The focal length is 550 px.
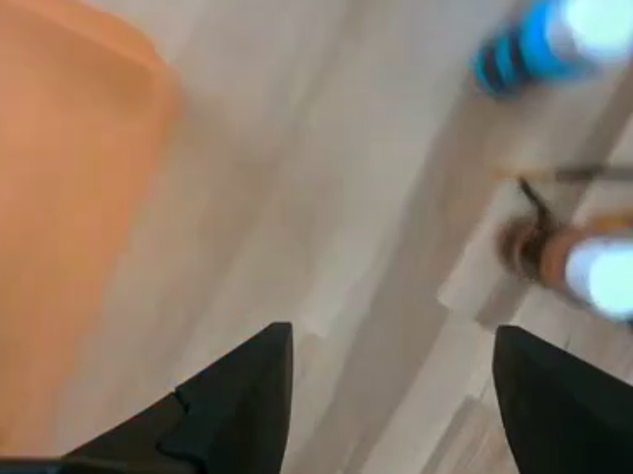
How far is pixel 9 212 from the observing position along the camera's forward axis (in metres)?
0.287

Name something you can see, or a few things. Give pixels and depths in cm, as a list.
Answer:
- blue bottle [554, 34]: 19.5 cm

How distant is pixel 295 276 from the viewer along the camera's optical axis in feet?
0.959

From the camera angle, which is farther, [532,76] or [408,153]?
[408,153]

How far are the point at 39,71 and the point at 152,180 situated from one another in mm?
74

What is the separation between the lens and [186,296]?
29.3 centimetres

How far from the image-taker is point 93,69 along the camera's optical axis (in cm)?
27.7

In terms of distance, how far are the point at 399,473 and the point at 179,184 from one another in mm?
205

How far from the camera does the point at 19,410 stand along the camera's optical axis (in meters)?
0.302

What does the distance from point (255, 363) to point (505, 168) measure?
0.234 metres

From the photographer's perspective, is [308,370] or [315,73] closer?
[315,73]

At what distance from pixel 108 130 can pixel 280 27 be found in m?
0.100

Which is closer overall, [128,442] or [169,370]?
[128,442]

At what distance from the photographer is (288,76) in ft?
0.912

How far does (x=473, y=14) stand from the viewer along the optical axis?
274mm

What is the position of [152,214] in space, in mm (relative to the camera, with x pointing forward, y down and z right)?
(287, -11, -84)

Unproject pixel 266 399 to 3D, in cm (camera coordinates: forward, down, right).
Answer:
(8.4, 2.5, -0.8)

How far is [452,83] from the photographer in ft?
0.915
